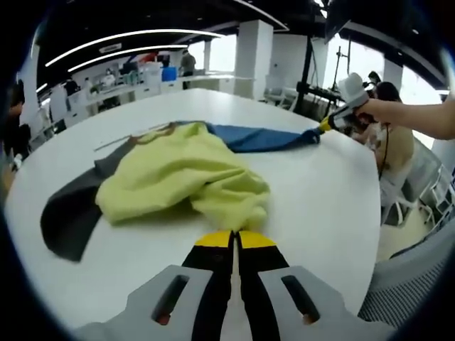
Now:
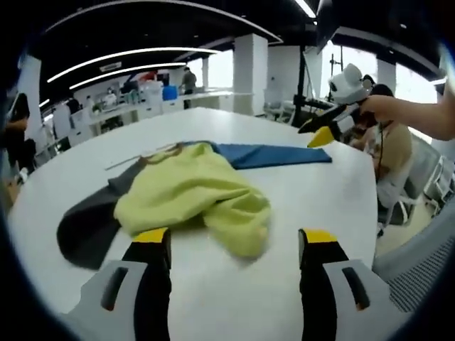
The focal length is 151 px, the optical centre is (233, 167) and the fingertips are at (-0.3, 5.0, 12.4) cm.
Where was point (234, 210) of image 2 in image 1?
[223, 192]
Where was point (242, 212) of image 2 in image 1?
[232, 194]
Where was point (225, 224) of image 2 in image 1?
[215, 211]
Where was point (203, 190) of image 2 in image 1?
[190, 172]
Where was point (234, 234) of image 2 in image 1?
[225, 220]
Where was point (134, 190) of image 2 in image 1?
[119, 172]
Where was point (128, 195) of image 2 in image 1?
[113, 177]
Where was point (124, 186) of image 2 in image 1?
[109, 168]
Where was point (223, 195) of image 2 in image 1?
[213, 177]
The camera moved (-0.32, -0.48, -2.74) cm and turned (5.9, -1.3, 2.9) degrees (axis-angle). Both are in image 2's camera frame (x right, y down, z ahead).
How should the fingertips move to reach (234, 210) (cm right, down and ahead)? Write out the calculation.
Match in image 1: (223, 192)
Lens distortion: small
Without the rotation = (223, 192) rotated by (-5.9, 1.3, -2.9) degrees = (228, 209)
Shift in x = 228 - 234 = -6 px, too small to triangulate
Depth by eye ≈ 17.5 cm
Right of the camera = (x - centre x) * depth / focal length = (234 - 233) * 17.5 / 151 = 0.1 cm
Down from the camera = (y - centre y) * depth / focal length = (210 - 167) * 17.5 / 151 = 5.0 cm
Offset = (right, down, depth) - fingertips = (0.1, 5.0, 17.5) - (-0.3, 5.0, 12.4) = (0.4, 0.0, 5.1) cm
Is that point where the fingertips would close? no
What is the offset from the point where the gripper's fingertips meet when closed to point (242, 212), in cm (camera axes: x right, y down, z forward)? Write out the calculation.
Match in image 1: (232, 194)
Lens distortion: small
Without the rotation = (232, 194) rotated by (-5.9, 1.3, -2.9) degrees = (237, 210)
Shift in x = 237 - 242 = -5 px, too small to triangulate
Depth by eye ≈ 17.6 cm
Right of the camera = (x - centre x) * depth / focal length = (242 - 233) * 17.6 / 151 = 1.0 cm
Down from the camera = (y - centre y) * depth / focal length = (212 - 167) * 17.6 / 151 = 5.2 cm
Offset = (right, down, depth) - fingertips = (1.0, 5.2, 17.6) - (-0.3, 5.0, 12.4) = (1.3, 0.2, 5.2) cm
Is that point where the fingertips would close? no
